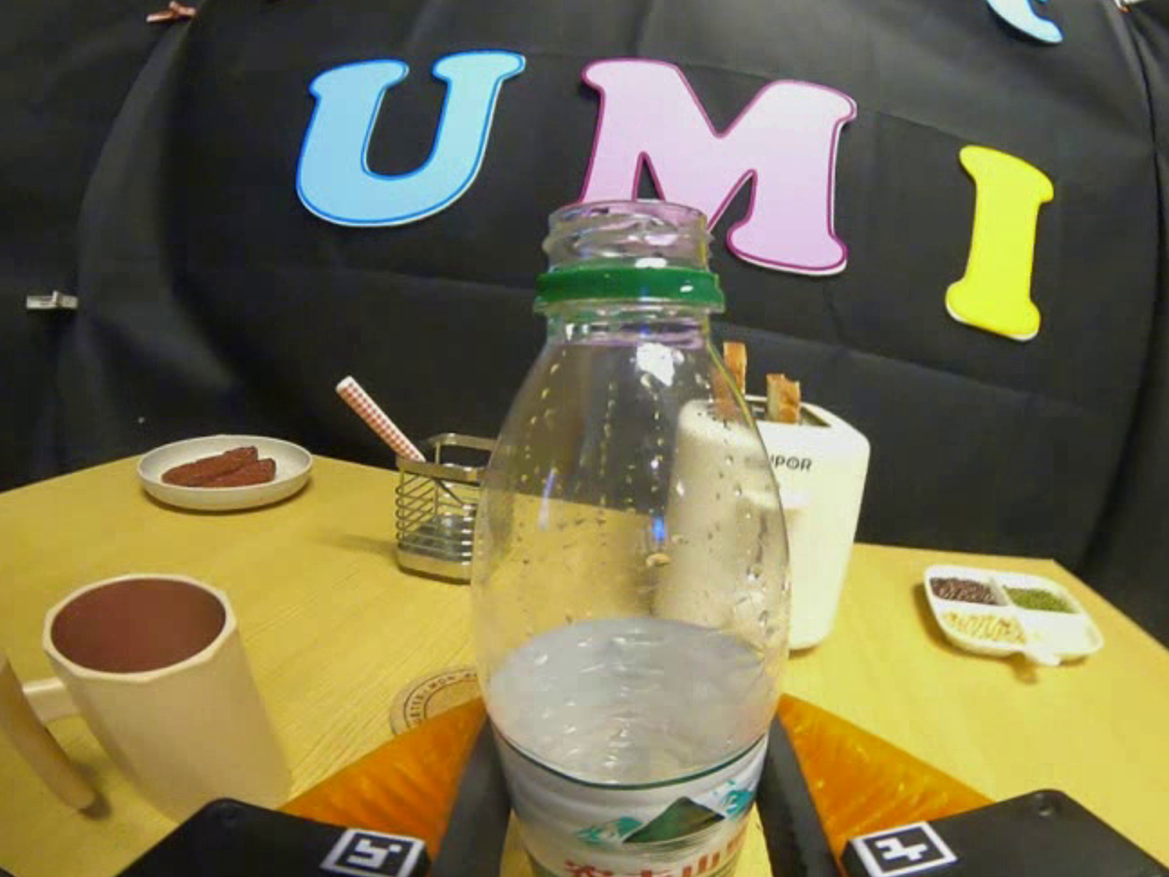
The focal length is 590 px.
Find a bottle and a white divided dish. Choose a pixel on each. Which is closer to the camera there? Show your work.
Bottle: at (632, 536), depth ≈ 9.2 cm
White divided dish: at (1002, 627), depth ≈ 37.5 cm
Compare the depths: 9.2 < 37.5
Closer to the camera: bottle
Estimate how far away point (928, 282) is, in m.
0.612
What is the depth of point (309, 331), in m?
0.688
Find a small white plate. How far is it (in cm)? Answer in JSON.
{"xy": [192, 497], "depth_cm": 44.3}
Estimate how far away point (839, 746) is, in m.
0.108
